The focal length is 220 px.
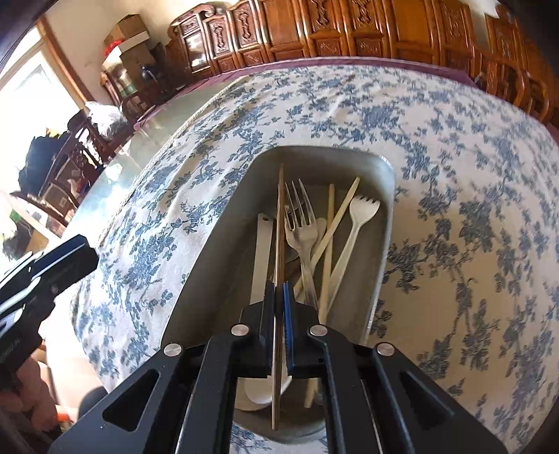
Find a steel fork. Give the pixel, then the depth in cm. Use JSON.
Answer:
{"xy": [301, 229], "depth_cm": 17.6}

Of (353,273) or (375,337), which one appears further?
(353,273)

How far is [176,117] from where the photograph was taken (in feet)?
1.692

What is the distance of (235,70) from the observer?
3.610 feet

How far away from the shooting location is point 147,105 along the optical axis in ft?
3.974

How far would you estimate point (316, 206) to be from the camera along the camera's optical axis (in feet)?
0.669

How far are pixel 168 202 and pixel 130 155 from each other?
15.46 inches

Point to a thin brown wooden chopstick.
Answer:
(279,217)

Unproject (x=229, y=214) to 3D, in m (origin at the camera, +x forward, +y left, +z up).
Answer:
(0.170, 0.039, 0.017)

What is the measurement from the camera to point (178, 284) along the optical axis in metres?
0.210

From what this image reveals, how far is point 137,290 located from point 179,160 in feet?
0.802

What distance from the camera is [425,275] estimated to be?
0.476 feet

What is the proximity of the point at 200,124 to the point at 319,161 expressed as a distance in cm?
36.3

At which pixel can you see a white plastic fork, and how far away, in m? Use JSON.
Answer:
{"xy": [359, 217], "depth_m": 0.167}

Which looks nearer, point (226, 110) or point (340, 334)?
point (340, 334)

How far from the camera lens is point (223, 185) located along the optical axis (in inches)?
10.44

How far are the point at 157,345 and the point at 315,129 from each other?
334 mm

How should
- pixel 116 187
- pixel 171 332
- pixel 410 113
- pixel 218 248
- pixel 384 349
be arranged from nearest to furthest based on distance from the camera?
pixel 384 349, pixel 171 332, pixel 218 248, pixel 410 113, pixel 116 187

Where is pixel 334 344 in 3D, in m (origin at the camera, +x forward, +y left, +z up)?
(0.071, -0.021, -0.040)

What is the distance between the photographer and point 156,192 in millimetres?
320

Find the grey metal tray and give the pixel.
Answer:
(380,251)
